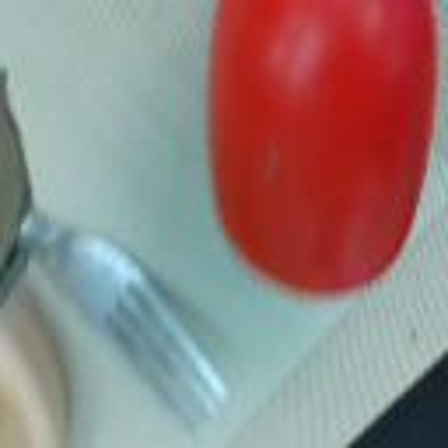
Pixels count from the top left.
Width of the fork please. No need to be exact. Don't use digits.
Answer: Two centimetres.
